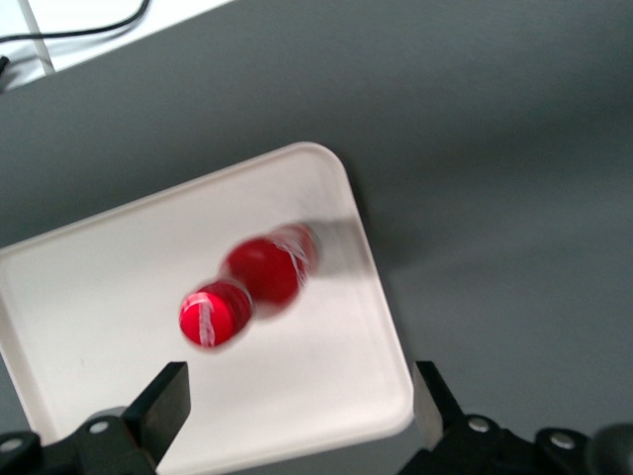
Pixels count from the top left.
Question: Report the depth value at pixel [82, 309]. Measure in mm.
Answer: 366

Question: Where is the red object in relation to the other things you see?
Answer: The red object is on the pale tray.

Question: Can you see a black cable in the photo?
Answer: Yes, a black cable is visible in the top left corner.

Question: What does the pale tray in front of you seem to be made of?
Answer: The pale tray seems to be made of smooth plastic.

